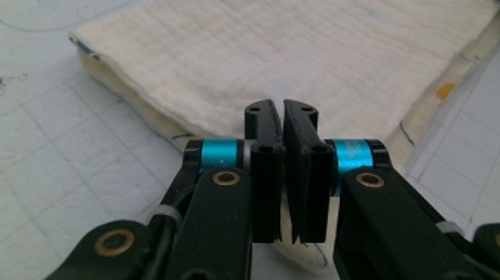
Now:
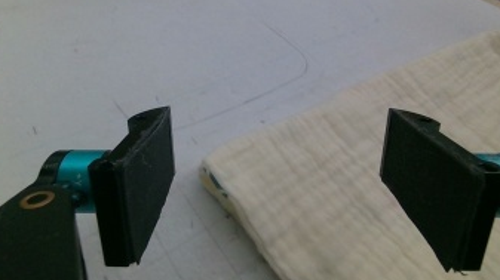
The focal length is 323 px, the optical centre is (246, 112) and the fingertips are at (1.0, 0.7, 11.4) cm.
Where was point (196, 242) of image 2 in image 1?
[84, 127]
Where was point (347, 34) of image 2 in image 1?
out of view
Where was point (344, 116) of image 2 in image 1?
out of view
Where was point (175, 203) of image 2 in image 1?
[61, 96]
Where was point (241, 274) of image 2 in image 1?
[133, 149]
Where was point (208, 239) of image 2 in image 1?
[97, 123]
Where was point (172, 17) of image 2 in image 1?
out of view
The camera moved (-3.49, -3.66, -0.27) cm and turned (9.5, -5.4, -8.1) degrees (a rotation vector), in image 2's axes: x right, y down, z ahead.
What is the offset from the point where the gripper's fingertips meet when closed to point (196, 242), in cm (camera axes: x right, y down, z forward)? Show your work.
Match in image 1: (84, 127)
Lens distortion: small
Corrected for the turn = (84, 127) rotated by (-9.5, 5.4, 8.1) degrees = (114, 159)
Disparity in y = 159 - 242 = -83 px
Pixels from centre = 159 - 112 = 47 px
Depth = (focal length × move down - pixels from centre × move ahead) / disparity = (323 × (-3.66) - 47 × (-0.27)) / (-83) = (-1182.18 - (-12.69)) / (-83) = -1169.49 / (-83) = 14.1 cm
Right of the camera = (x - centre x) × depth / focal length = (196 - 246) × 14.1 / 323 = -2.2 cm
Down from the camera = (y - centre y) × depth / focal length = (242 - 112) × 14.1 / 323 = 5.7 cm
Offset = (right, down, depth) - fingertips = (-2.2, 5.7, 14.1) - (1.0, 0.7, 11.4) = (-3.2, 5.0, 2.7) cm
Would closing now pinch that exact spot? no
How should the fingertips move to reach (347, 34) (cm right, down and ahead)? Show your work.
Match in image 1: out of view, so can't triangulate
Estimated depth ≈ 29.3 cm
Right of the camera = (x - centre x) × depth / focal length = (347 - 246) × 29.3 / 323 = 9.2 cm
Down from the camera = (y - centre y) × depth / focal length = (34 - 112) × 29.3 / 323 = -7.1 cm
Offset = (right, down, depth) - fingertips = (9.2, -7.1, 29.3) - (1.0, 0.7, 11.4) = (8.2, -7.8, 17.9) cm
Would closing now pinch that exact spot? no
